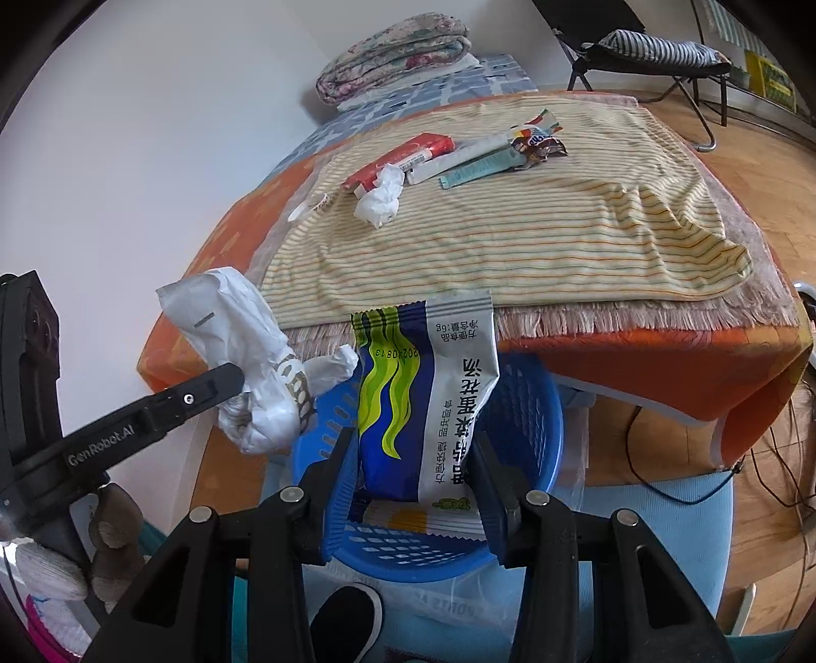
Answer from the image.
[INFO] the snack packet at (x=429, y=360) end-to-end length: 0.08 m
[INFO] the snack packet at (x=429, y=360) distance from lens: 0.13 m
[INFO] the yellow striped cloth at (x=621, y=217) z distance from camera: 0.20 m
